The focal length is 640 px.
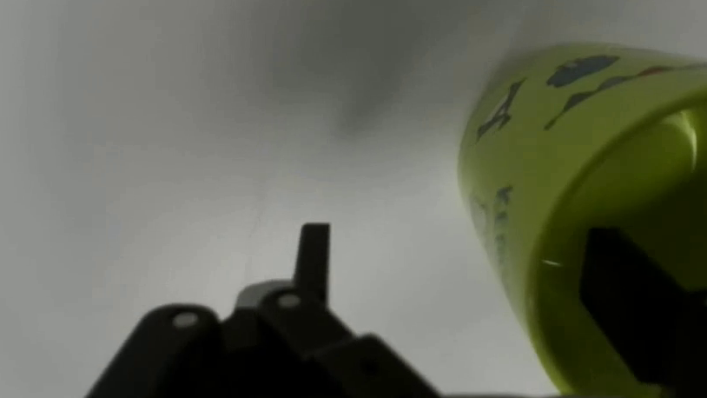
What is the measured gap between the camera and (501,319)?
239mm

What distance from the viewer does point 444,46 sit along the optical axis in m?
0.207

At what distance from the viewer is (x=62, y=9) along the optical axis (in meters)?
0.204

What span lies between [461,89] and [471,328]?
0.090 meters

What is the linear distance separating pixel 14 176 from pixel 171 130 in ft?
0.195

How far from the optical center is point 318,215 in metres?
0.227

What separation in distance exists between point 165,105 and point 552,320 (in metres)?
0.141

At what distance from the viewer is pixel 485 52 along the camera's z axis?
0.680ft

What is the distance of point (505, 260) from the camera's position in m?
0.149

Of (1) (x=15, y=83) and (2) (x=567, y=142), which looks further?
(1) (x=15, y=83)

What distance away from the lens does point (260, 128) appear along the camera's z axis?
216mm

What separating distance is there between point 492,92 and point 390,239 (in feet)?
0.206

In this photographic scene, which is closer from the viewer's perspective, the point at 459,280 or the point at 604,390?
the point at 604,390

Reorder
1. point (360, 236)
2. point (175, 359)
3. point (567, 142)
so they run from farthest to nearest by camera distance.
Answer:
point (360, 236) → point (567, 142) → point (175, 359)

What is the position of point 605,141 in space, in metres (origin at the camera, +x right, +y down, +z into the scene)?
(0.050, -0.011, 0.127)

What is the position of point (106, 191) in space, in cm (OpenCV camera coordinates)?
(-8.7, -0.3, 22.4)

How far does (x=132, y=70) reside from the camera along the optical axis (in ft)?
0.689

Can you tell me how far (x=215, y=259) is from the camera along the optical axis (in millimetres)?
232

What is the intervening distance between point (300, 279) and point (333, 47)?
0.099m

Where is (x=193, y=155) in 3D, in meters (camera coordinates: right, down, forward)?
(-0.056, -0.015, 0.220)

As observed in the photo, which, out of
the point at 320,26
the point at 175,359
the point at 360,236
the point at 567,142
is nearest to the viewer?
the point at 175,359

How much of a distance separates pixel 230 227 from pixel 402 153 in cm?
6.7

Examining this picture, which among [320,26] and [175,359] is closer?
[175,359]
